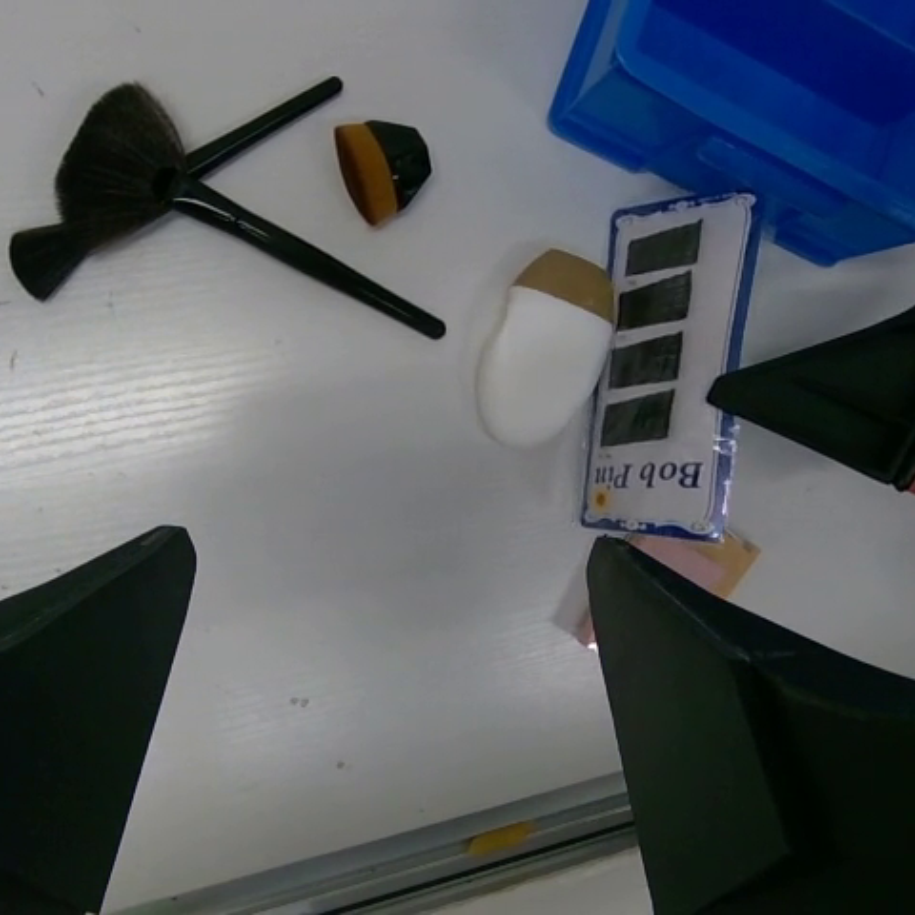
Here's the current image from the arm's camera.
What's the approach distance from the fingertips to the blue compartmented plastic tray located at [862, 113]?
Roughly 33.7cm

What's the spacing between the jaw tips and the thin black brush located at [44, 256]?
Roughly 26.2cm

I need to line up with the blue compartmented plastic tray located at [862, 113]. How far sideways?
25.5cm right

